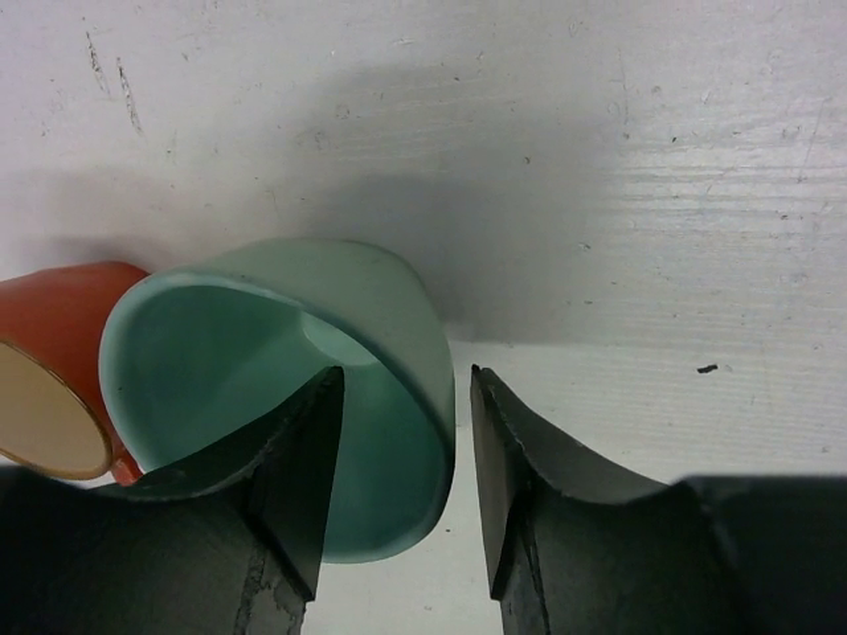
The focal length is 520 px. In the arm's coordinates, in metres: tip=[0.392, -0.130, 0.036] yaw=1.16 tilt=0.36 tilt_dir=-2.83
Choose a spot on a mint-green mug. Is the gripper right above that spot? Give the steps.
Mint-green mug: at (209, 343)
Where the gripper would land: (403, 406)
Offset right in the image ≈ -0.052 m
Offset up in the image ≈ 0.020 m
Image right, in the arm's axes = (cos(yaw), sin(yaw)) = (cos(1.16), sin(1.16)) = (0.399, 0.917)
Image up, in the arm's axes = (-sin(yaw), cos(yaw)) = (-0.917, 0.399)
Move = offset right * image right + offset up * image up = -0.052 * (0.399, 0.917) + 0.020 * (-0.917, 0.399) = (-0.039, -0.040) m
Goal = tip + move = (0.392, -0.130) + (-0.039, -0.040) = (0.353, -0.170) m
Distance to move = sqrt((-0.039)^2 + (-0.040)^2) = 0.056 m
Lined up (within 0.02 m)? 0.056 >= 0.02, so no
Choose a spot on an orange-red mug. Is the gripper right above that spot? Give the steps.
Orange-red mug: at (57, 430)
Where the gripper would land: (403, 406)
Offset right in the image ≈ -0.098 m
Offset up in the image ≈ -0.008 m
Image right, in the arm's axes = (cos(yaw), sin(yaw)) = (cos(1.16), sin(1.16)) = (0.399, 0.917)
Image up, in the arm's axes = (-sin(yaw), cos(yaw)) = (-0.917, 0.399)
Move = offset right * image right + offset up * image up = -0.098 * (0.399, 0.917) + (-0.008) * (-0.917, 0.399) = (-0.032, -0.093) m
Goal = tip + move = (0.392, -0.130) + (-0.032, -0.093) = (0.360, -0.223) m
Distance to move = sqrt((-0.032)^2 + (-0.093)^2) = 0.098 m
Lined up (within 0.02 m)? 0.098 >= 0.02, so no
